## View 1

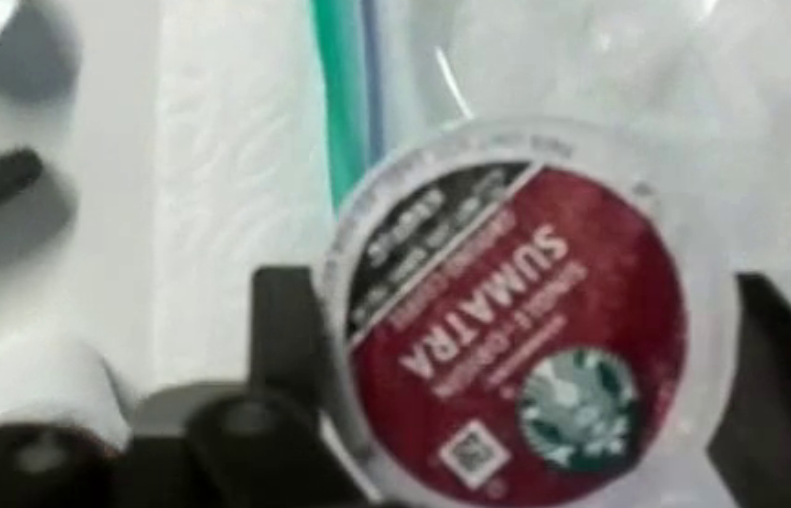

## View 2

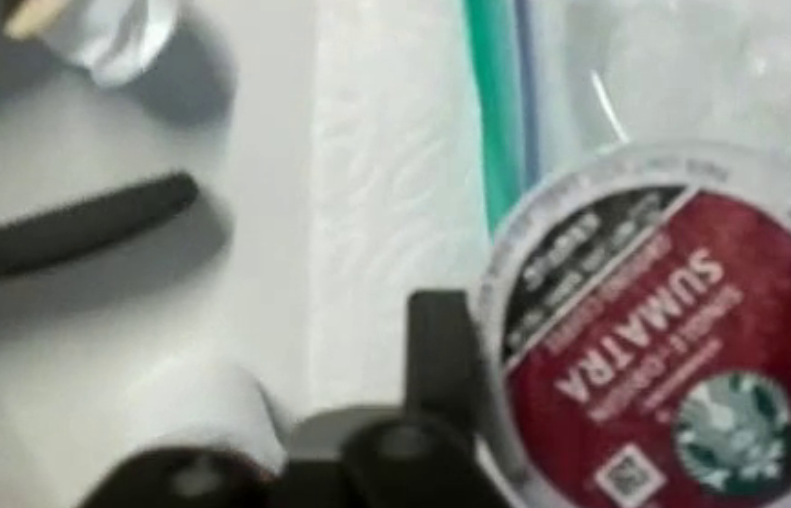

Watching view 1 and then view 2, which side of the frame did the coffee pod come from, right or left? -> left
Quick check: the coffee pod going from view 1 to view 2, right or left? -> right
